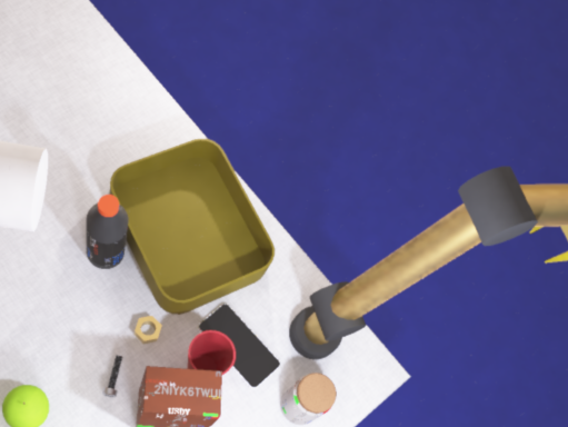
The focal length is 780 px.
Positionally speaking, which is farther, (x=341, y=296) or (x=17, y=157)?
(x=341, y=296)

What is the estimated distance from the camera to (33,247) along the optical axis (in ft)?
4.10

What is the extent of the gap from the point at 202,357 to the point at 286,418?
0.541 feet

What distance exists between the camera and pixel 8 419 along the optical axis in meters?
1.09

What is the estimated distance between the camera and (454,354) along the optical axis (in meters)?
2.08

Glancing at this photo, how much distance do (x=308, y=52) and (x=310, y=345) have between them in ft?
4.30

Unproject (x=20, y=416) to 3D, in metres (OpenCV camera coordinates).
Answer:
(-0.380, 0.292, 1.083)

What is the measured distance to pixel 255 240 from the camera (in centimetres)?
134.5

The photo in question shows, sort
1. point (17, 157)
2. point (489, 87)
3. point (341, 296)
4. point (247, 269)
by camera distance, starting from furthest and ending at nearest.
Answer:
point (489, 87)
point (247, 269)
point (341, 296)
point (17, 157)

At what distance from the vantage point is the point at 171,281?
1280 millimetres

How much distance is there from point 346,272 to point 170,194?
86.0cm

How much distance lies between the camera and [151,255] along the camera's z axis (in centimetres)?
129.0

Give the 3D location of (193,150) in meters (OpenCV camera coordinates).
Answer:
(-0.158, -0.110, 1.360)

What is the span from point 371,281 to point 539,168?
1481 mm

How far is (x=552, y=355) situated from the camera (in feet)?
7.04

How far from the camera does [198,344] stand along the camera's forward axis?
1.19 meters
